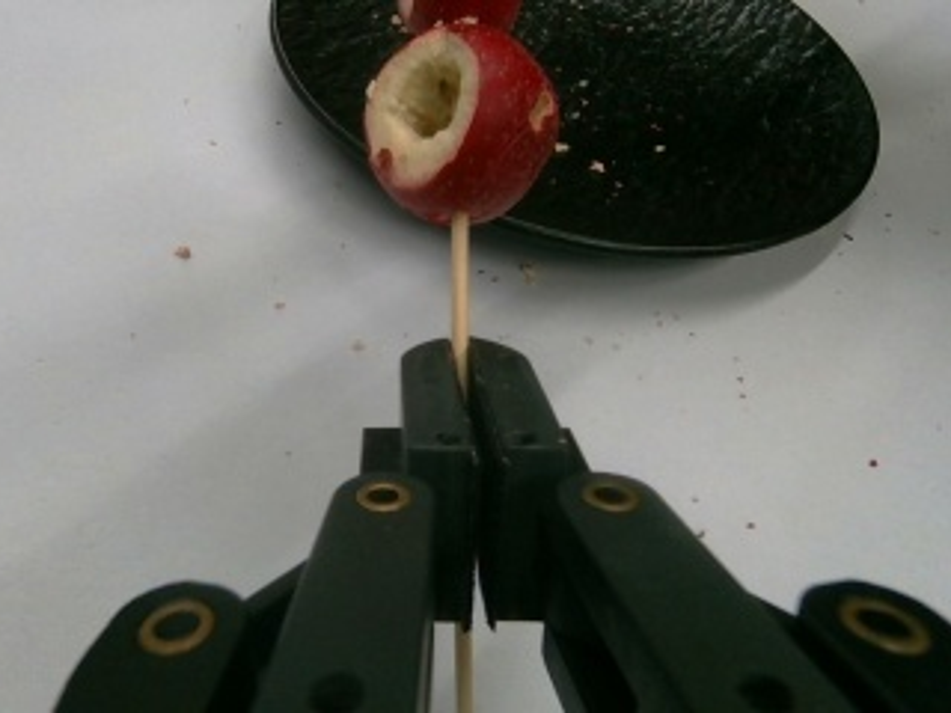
The glossy red fruit at pixel [459, 96] stays where it is. Does the black plate at pixel [717, 158] need to be moved left or right to reach it?
Answer: Left.
For the glossy red fruit at pixel [459, 96] to reach the black plate at pixel [717, 158], which depth direction relative to the camera is needed: farther or closer?
Answer: Farther.
Looking at the gripper camera image, is the glossy red fruit at pixel [459, 96] narrower than 59 mm? True or false?
Answer: True.
